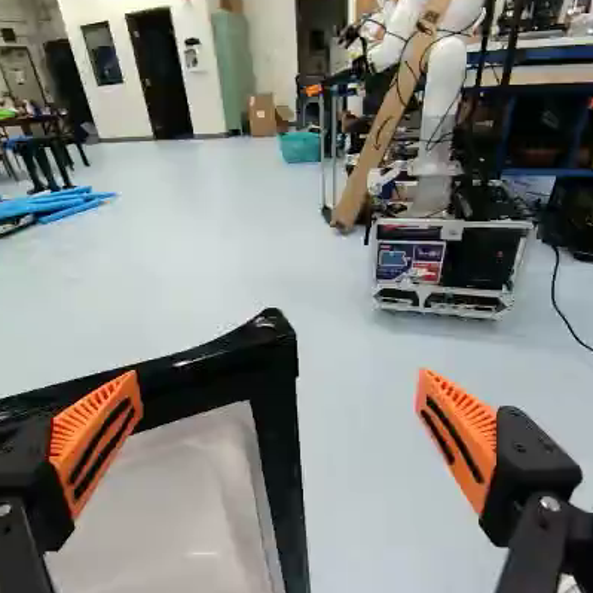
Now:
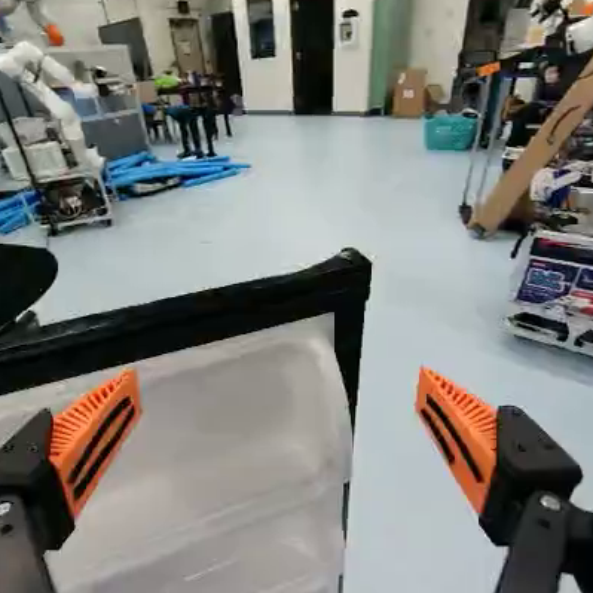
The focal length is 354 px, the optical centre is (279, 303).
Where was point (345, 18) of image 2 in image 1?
[188, 46]
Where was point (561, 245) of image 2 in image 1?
[397, 229]
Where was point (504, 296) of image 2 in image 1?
[366, 278]
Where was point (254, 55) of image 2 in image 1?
[100, 82]
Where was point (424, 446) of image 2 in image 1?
[327, 423]
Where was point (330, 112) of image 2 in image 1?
[191, 135]
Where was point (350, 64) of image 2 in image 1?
[200, 89]
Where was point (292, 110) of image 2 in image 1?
[151, 135]
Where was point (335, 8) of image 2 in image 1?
[176, 36]
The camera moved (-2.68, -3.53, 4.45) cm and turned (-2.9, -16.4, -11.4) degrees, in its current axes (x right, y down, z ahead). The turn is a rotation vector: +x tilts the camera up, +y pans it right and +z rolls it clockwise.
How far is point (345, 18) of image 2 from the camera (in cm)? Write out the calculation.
Match in image 1: (188, 46)
Lens distortion: small
Without the rotation = (188, 46) rotated by (2.9, 16.4, 11.4) degrees = (345, 18)
Parallax in x = 345 - 345 = 0 px, too small to triangulate
Depth by eye ≈ 588.5 cm
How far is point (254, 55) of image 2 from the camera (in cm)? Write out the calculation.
Match in image 1: (100, 82)
Lens distortion: small
Without the rotation = (100, 82) rotated by (2.9, 16.4, 11.4) degrees = (254, 55)
Parallax in x = 254 - 254 = 0 px, too small to triangulate
Depth by eye ≈ 706.5 cm
